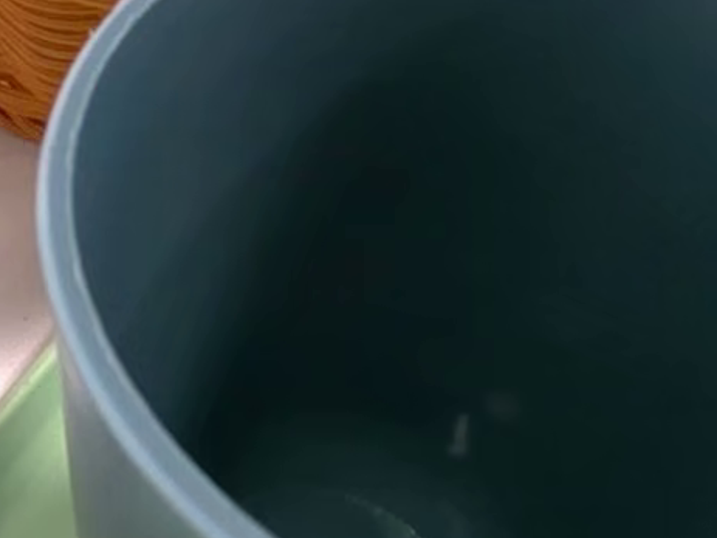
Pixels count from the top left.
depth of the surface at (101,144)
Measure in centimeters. 7.5 cm
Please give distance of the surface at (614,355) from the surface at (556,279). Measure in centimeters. 1.1 cm
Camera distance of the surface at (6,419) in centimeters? 16.3 cm
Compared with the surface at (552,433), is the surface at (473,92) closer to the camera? Yes
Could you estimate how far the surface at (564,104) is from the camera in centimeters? 10.6 cm
